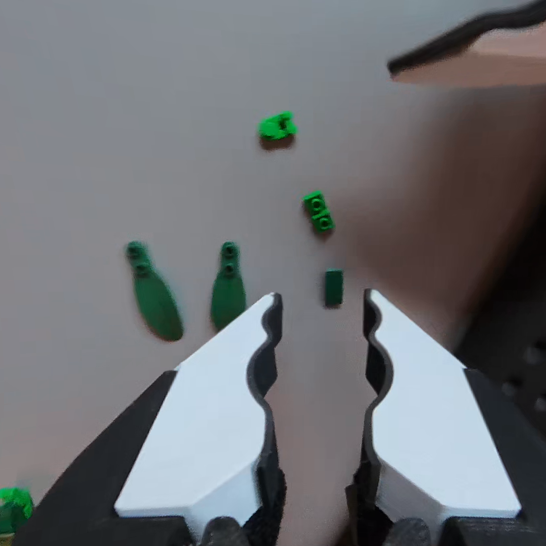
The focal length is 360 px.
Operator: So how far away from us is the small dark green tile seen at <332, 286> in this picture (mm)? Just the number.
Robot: 171
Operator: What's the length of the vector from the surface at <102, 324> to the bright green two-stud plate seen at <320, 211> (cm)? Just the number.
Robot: 11
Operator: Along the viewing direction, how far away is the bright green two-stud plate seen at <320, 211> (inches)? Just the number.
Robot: 7
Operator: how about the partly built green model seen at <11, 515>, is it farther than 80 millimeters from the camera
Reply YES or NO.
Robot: YES
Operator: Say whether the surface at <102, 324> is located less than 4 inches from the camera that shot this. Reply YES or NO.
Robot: NO
